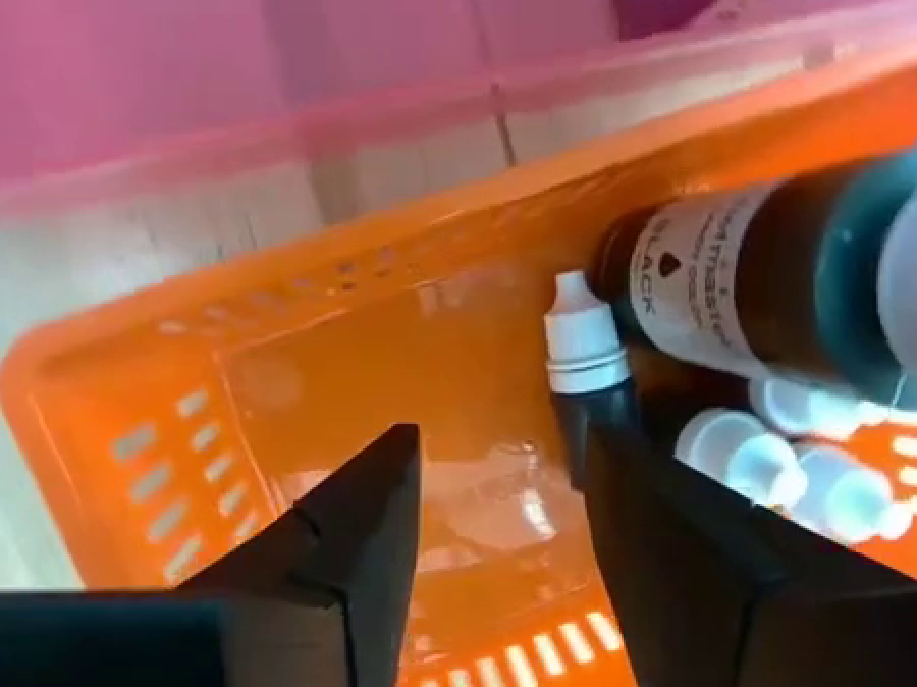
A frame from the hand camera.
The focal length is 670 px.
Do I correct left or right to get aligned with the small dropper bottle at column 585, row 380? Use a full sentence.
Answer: In the photo, the small dropper bottle at column 585, row 380 is found to the right of the gripper.
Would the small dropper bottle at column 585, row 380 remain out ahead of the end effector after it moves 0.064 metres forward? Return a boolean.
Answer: False
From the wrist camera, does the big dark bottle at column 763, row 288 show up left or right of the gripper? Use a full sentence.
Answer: The big dark bottle at column 763, row 288 lies to the gripper's right.
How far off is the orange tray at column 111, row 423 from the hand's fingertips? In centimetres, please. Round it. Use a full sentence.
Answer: From the fingertips, the distance to the orange tray at column 111, row 423 comes to 6 centimetres.
